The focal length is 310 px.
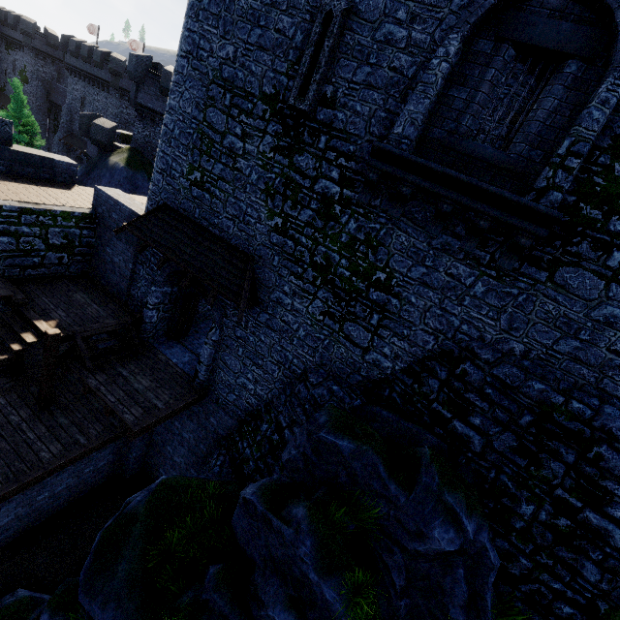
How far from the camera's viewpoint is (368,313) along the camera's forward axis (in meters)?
8.55

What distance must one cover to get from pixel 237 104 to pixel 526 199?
8155mm

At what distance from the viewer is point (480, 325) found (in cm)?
738

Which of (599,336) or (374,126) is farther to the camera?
(374,126)

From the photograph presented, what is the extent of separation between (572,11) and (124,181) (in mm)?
27864

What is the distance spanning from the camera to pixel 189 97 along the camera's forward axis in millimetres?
9953

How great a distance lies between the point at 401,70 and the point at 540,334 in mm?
6799

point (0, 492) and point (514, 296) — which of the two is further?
point (0, 492)

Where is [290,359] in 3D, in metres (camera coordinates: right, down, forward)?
(-0.64, 1.61, 9.98)

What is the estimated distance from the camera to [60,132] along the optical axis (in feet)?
140

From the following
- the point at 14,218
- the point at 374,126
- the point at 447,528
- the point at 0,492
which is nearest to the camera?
the point at 447,528

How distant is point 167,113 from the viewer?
1056 centimetres

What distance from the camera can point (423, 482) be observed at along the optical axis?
21.2 ft

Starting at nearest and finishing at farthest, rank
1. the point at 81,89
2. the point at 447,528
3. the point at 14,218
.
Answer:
the point at 447,528 < the point at 14,218 < the point at 81,89

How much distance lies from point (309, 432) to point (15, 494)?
29.2 ft

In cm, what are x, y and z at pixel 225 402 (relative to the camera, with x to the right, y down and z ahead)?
(-318, 347, 1163)

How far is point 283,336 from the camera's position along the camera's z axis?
32.6 ft

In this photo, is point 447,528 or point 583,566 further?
point 583,566

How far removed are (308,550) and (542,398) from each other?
19.3 feet

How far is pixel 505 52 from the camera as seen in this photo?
6.58 metres

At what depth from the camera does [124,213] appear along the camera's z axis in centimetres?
1213

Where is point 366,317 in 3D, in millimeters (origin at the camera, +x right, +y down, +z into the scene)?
(1571, 201, 8594)

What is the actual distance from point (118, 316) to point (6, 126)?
8524 millimetres
